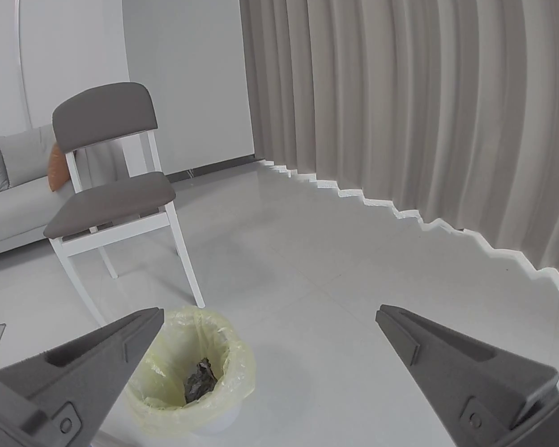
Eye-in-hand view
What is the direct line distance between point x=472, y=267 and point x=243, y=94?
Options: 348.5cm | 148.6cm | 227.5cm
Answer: 227.5cm
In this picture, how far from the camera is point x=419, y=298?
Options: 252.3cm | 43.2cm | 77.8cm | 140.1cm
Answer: 77.8cm
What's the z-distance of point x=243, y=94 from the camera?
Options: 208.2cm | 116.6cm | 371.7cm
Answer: 208.2cm
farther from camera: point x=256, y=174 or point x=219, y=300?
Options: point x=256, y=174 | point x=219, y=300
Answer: point x=256, y=174
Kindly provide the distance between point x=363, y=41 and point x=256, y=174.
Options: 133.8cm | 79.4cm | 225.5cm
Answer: 133.8cm
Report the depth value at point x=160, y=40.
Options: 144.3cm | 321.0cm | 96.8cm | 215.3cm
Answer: 144.3cm
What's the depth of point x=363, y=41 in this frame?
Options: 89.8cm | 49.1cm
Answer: 89.8cm
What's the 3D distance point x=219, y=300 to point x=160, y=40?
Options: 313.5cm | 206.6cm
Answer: 206.6cm
